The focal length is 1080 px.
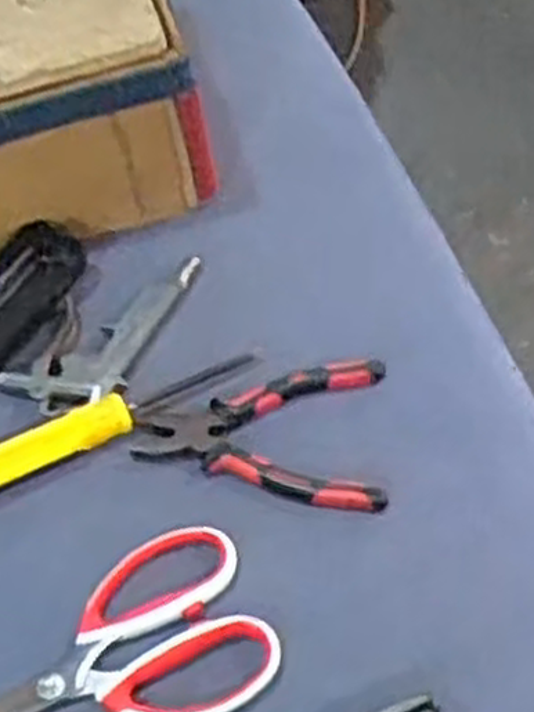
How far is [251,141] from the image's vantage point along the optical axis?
0.774 metres

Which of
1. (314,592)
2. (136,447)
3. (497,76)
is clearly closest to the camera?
(314,592)

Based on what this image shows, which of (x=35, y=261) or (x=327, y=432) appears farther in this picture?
(x=35, y=261)

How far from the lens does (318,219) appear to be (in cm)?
75.8

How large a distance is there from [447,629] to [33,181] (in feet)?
1.242

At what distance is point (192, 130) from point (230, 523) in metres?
0.263

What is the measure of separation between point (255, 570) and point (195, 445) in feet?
0.281

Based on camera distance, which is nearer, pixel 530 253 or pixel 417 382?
pixel 417 382

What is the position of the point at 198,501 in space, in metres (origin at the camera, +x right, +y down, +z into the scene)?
(-0.039, 0.084, 0.621)

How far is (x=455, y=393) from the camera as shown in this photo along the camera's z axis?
2.120 ft

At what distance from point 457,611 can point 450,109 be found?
1.238m

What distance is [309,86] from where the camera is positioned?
0.802m

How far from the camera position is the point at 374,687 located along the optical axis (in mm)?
546

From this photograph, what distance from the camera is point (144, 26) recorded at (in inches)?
26.50

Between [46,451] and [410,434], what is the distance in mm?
214

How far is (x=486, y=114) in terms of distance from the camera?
1654mm

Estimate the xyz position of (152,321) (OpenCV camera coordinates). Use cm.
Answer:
(-7.1, -2.1, 68.7)

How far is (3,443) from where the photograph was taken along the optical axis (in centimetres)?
64.0

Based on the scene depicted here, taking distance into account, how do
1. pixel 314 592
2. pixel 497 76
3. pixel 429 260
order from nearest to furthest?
pixel 314 592 → pixel 429 260 → pixel 497 76

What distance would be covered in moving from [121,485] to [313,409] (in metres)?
0.121

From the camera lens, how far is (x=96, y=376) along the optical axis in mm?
673

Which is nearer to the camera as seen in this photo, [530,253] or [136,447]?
[136,447]

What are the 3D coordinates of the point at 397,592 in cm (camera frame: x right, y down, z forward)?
(7.1, 12.8, 57.5)
